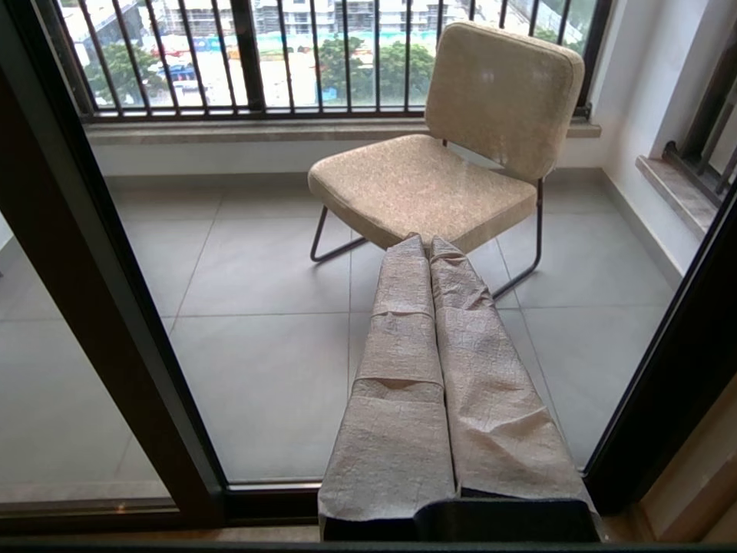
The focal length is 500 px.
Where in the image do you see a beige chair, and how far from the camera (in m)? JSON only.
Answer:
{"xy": [451, 147], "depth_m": 1.821}

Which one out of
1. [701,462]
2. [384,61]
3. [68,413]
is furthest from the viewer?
[384,61]

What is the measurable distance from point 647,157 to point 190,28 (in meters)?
1.849

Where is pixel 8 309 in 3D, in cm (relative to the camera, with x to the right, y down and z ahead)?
(-124.6, 11.7, 174.9)

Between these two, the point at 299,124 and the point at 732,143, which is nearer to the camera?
the point at 732,143

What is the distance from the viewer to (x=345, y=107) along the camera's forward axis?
2.203m

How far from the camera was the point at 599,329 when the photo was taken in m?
1.591

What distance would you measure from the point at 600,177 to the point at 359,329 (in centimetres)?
138.1

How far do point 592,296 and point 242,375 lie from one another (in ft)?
3.933

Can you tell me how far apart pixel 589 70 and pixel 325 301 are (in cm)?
150.5

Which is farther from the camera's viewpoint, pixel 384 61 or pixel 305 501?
pixel 384 61

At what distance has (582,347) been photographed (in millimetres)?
1542

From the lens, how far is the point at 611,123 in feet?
6.907

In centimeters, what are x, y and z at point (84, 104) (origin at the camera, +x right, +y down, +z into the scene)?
(-122.4, -74.3, 219.0)

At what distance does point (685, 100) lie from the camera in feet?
5.631

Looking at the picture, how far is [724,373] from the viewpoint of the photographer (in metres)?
0.743

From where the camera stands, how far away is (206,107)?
2.220 metres

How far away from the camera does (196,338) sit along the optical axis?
164.3 centimetres
